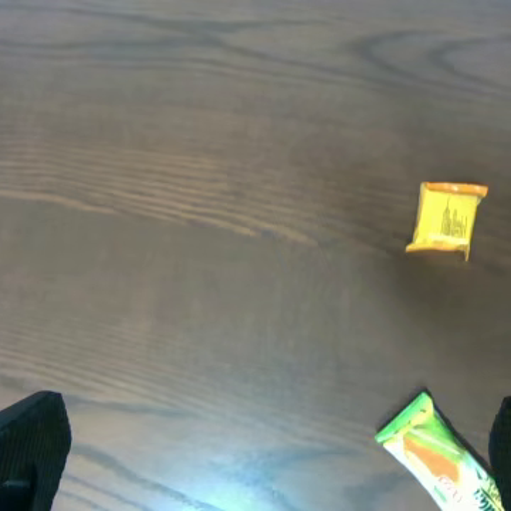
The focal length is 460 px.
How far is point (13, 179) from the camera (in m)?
0.53
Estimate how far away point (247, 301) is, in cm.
45.0
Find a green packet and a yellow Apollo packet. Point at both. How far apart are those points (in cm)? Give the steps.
Green packet: pixel (416, 437), depth ≈ 37.5 cm
Yellow Apollo packet: pixel (450, 199), depth ≈ 43.7 cm
Gap across the image ≈ 20.9 cm
Depth gap = 43.7 − 37.5 = 6.2 cm
Total distance = √(gap across the image² + depth gap²) = √(20.9² + 6.2²) = 21.8 cm
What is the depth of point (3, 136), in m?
0.55
